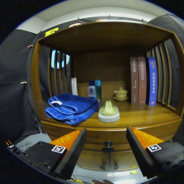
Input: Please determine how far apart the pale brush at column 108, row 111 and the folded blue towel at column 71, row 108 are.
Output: About 129 millimeters.
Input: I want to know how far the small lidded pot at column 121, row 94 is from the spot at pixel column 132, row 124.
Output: About 254 millimeters.
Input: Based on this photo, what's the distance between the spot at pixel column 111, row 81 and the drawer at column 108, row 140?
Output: About 417 millimeters.
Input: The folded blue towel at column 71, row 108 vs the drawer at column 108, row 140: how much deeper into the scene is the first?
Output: About 75 millimeters.
